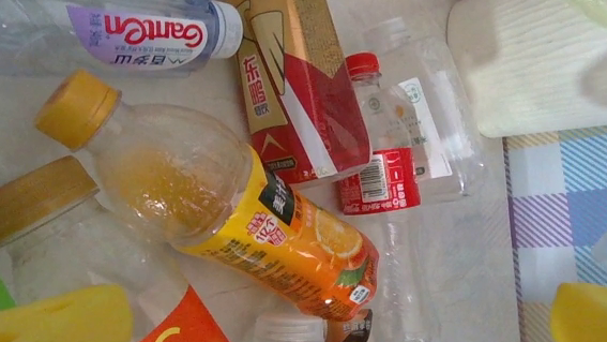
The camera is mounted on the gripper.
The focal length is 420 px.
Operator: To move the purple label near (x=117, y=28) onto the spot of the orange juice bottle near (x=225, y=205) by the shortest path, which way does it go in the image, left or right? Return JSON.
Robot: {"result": "right"}
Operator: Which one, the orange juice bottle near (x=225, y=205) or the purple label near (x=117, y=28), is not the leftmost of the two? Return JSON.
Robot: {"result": "the orange juice bottle"}
